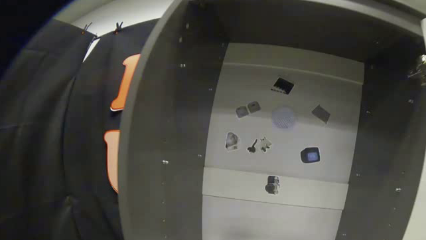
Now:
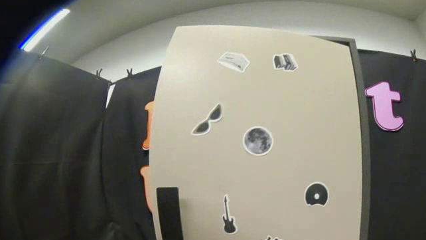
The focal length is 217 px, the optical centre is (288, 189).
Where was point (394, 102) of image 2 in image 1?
hidden
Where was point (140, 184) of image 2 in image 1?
[103, 151]
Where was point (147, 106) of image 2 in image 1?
[126, 61]
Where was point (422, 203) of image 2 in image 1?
hidden
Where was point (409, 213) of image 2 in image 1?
hidden
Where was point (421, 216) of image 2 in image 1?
hidden
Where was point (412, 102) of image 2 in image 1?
out of view
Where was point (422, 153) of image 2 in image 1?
out of view
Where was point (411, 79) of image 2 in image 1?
out of view
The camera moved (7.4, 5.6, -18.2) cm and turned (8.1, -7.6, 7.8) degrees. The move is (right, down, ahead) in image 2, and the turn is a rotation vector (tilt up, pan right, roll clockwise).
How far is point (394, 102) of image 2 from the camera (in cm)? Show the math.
Same point in image 1: hidden, so can't triangulate
Estimated depth ≈ 87.4 cm
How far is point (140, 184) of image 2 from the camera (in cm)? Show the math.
Same point in image 1: (103, 151)
Lens distortion: too large to triangulate
Estimated depth ≈ 92.8 cm
